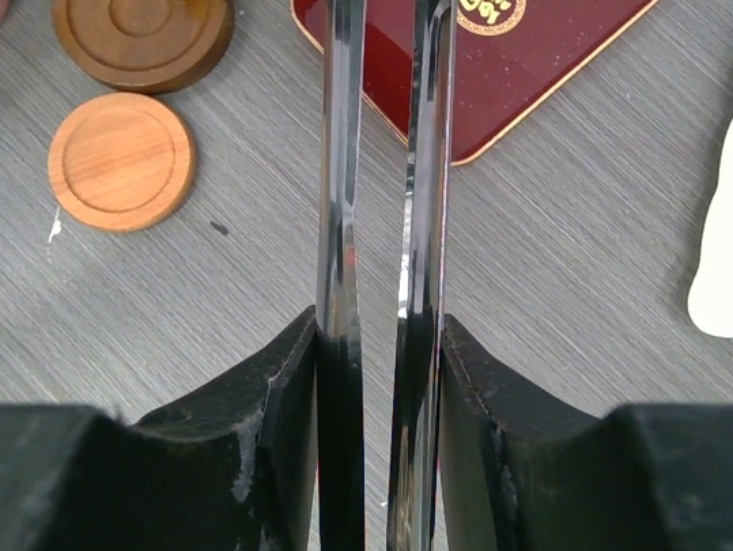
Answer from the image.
- Which sits in front relative to the camera, pixel x=280, y=71 or pixel x=415, y=540?
- Pixel x=415, y=540.
- Along the viewing direction, how far away is pixel x=488, y=474?
- 2.5 inches.
- the depth at pixel x=366, y=112?
- 13.9 inches.
- Judge whether pixel x=151, y=361 lies more than 30 inches away from the camera. Answer yes or no.
- No.
